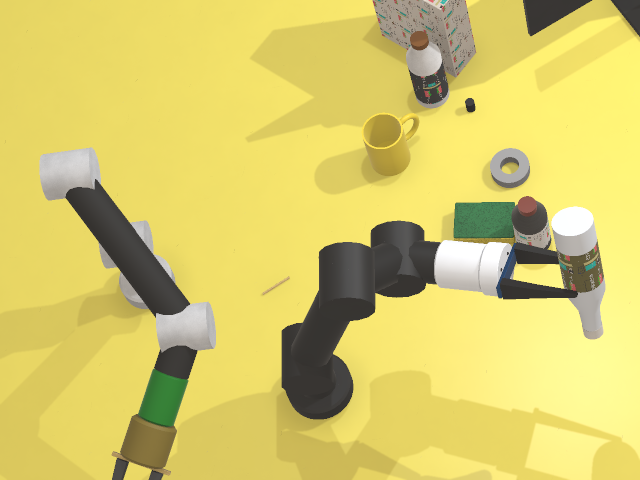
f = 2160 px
Would you say the bottle at pixel (581, 265) sits under 5 feet away from the camera? Return a boolean.
false
please estimate depth for the mug at pixel (388, 142)
Measure in feet.
about 12.1 feet
In this image, which is closer: the point at (376, 146) or the point at (117, 228)?
the point at (117, 228)
How far is the point at (421, 269) away from the mug at pixel (388, 142)? Measure in feet.
about 1.7 feet
Distance of the point at (150, 275) from the lens? Measure in feet.
about 10.4 feet
